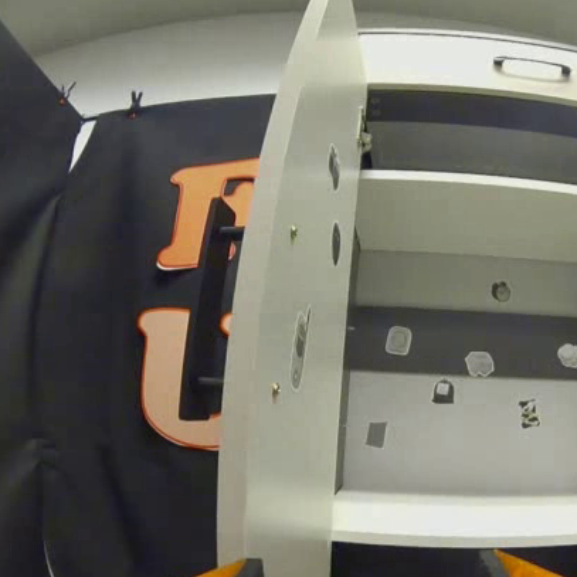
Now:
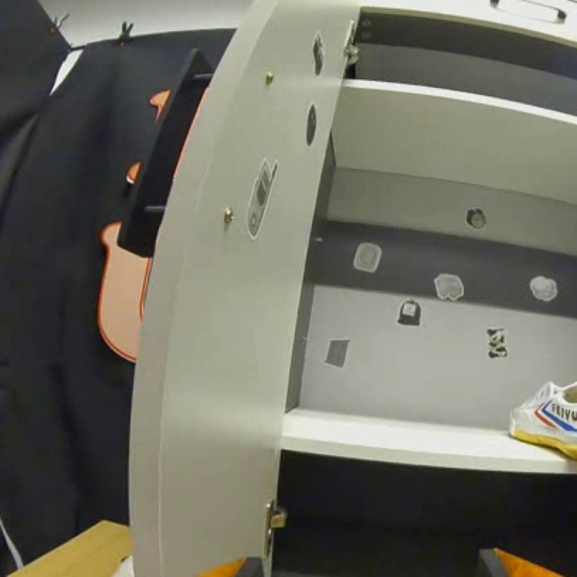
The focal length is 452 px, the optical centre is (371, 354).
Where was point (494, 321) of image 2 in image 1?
[525, 392]
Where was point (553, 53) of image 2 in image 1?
[561, 115]
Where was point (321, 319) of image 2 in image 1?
[359, 403]
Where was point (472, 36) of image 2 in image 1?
[480, 105]
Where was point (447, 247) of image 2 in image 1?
[475, 323]
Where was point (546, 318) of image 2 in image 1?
[575, 384]
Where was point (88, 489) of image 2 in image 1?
[140, 559]
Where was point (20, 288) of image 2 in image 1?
[61, 371]
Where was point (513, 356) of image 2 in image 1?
[546, 425]
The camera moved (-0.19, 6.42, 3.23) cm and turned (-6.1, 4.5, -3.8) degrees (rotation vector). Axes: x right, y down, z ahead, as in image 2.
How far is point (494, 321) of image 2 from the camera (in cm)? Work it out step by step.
Same point in image 1: (525, 392)
Lens distortion: too large to triangulate
Depth ~ 68.1 cm
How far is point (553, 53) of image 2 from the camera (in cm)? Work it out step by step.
Same point in image 1: (561, 115)
Lens distortion: too large to triangulate
Depth ~ 47.7 cm
